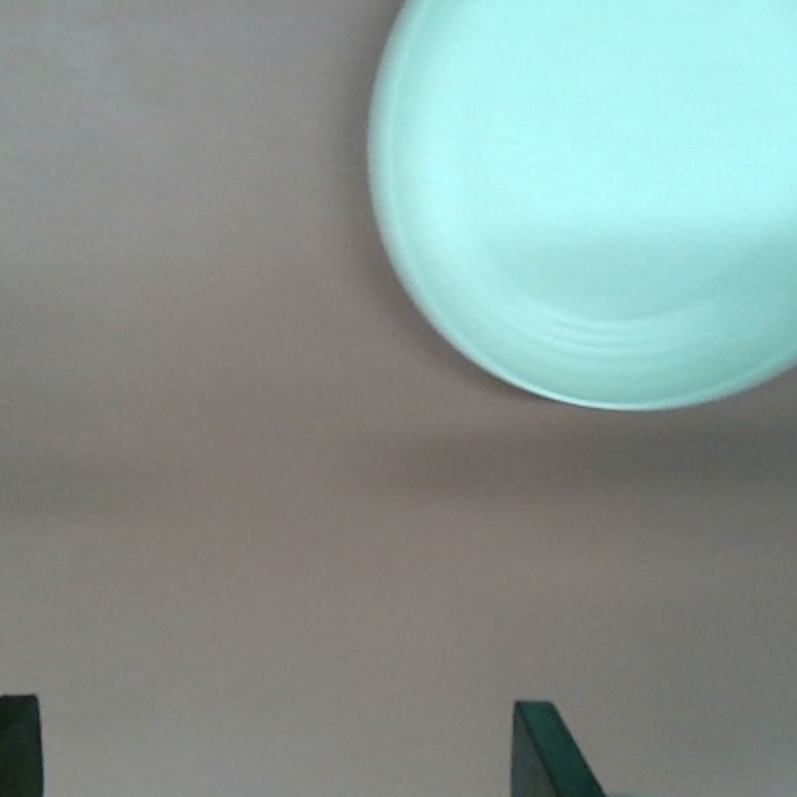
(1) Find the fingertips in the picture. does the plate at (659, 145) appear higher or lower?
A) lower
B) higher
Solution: B
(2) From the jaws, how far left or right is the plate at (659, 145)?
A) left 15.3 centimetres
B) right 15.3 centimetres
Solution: B
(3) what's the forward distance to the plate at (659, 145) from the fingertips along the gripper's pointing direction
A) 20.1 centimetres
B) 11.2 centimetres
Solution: A
